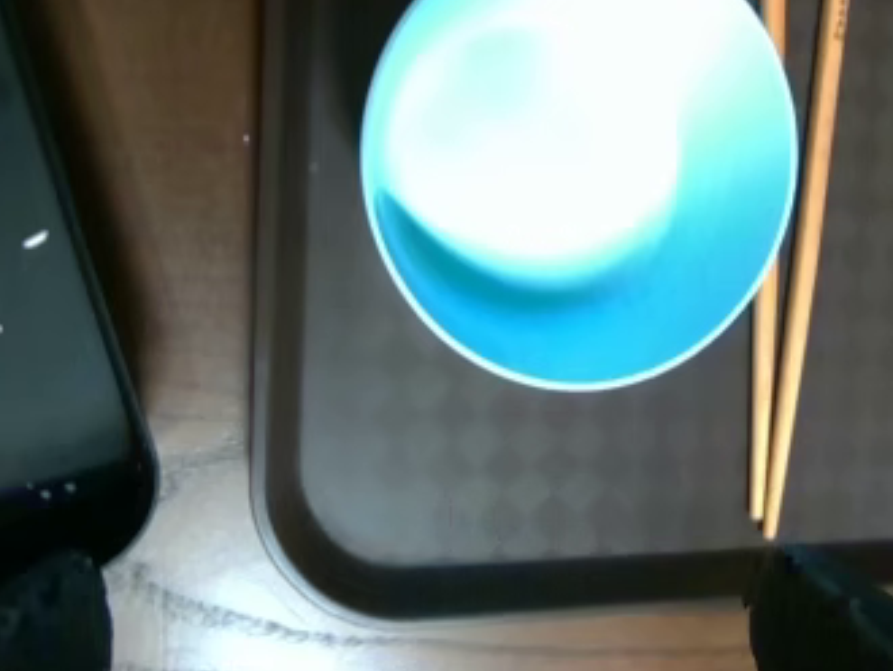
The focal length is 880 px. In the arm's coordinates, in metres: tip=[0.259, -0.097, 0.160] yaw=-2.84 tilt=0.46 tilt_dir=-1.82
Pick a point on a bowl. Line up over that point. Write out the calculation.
Bowl: pixel (583, 114)
Going straight down, the gripper lands at: (276, 359)
Gap right in the picture ≈ 0.092 m
Gap up in the picture ≈ 0.074 m
Picture right, in the arm's axes = (cos(yaw), sin(yaw)) = (cos(-2.84), sin(-2.84)) = (-0.955, -0.297)
Picture up, in the arm's axes = (-sin(yaw), cos(yaw)) = (0.297, -0.955)
Move = gap right × picture right + gap up × picture up = 0.092 × (-0.955, -0.297) + 0.074 × (0.297, -0.955) = (-0.066, -0.098) m
Goal = tip + move = (0.259, -0.097) + (-0.066, -0.098) = (0.193, -0.195) m
Distance to move = √((-0.066)² + (-0.098)²) = 0.118 m
Lined up before moving (within 0.02 m)? 0.118 ≥ 0.02, so no
